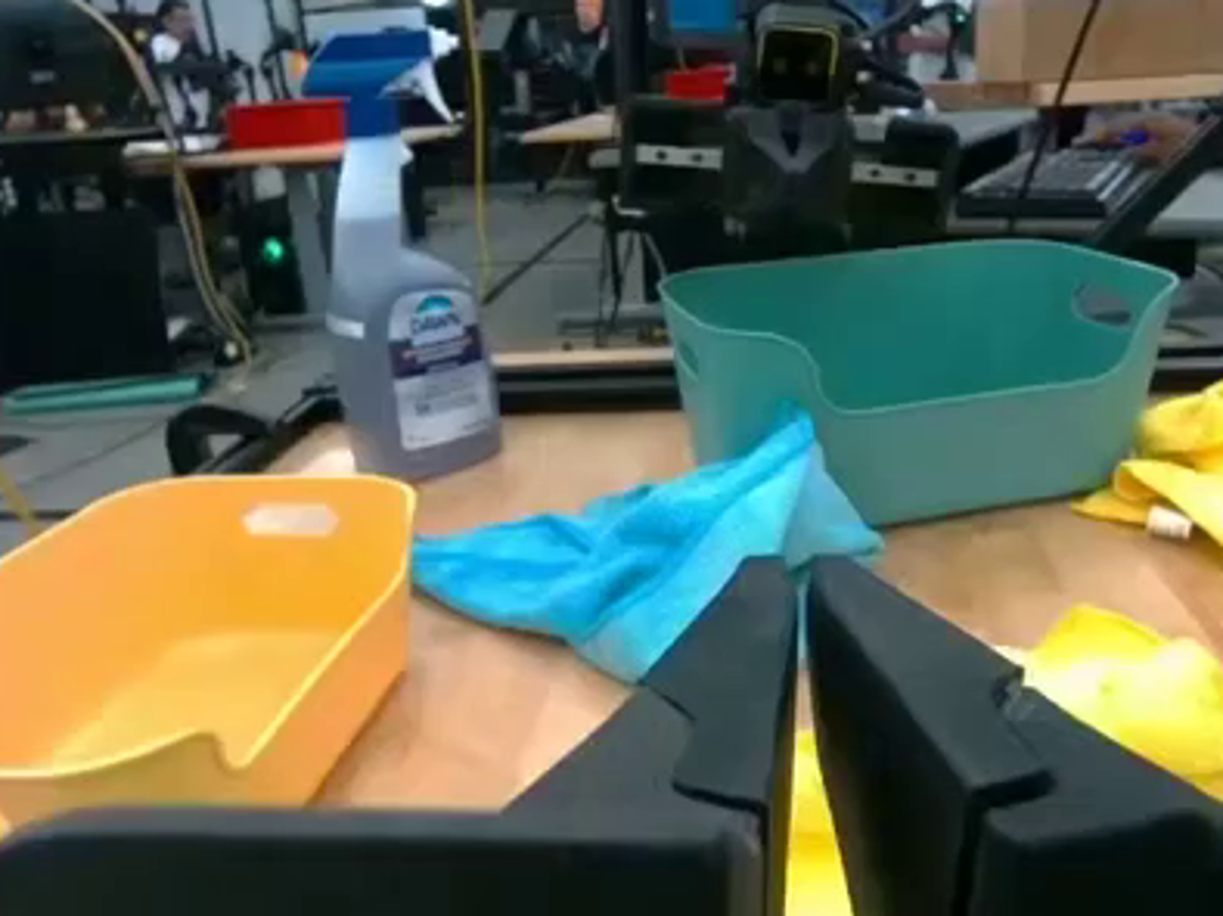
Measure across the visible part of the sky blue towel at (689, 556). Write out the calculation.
Real size ≈ 18.3 cm
Endpoints: (488, 622), (848, 506)
Size in the image = √((848 - 488)² + (622 - 506)²) = 378 px
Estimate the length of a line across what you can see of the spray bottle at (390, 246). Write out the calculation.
Real size ≈ 28.3 cm
Endpoints: (350, 34), (433, 473)
Size in the image = √((433 - 350)² + (473 - 34)²) = 447 px
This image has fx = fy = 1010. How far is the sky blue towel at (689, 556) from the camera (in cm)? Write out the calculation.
Depth = focal length · real size / size in the image = 1010 · 18.3 / 378 = 48.9 cm
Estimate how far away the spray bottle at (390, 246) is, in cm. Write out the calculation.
Depth = focal length · real size / size in the image = 1010 · 28.3 / 447 = 63.9 cm
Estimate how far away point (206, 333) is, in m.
4.939
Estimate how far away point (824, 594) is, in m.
0.099
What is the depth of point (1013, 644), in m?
0.449
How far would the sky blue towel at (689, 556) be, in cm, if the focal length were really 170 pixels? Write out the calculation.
Depth = focal length · real size / size in the image = 170 · 18.3 / 378 = 8.2 cm
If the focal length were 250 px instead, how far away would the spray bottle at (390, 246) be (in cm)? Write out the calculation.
Depth = focal length · real size / size in the image = 250 · 28.3 / 447 = 15.8 cm
